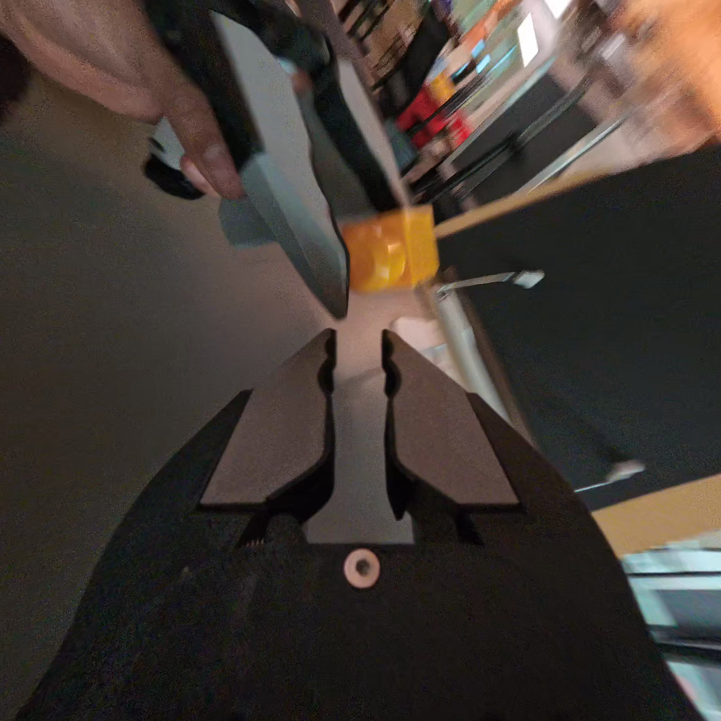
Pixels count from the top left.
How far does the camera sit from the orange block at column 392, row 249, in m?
0.123
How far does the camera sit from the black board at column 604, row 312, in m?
0.281
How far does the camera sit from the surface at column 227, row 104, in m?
0.092
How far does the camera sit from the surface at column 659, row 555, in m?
2.011
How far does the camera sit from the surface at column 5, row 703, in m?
0.095
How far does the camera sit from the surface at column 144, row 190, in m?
0.197
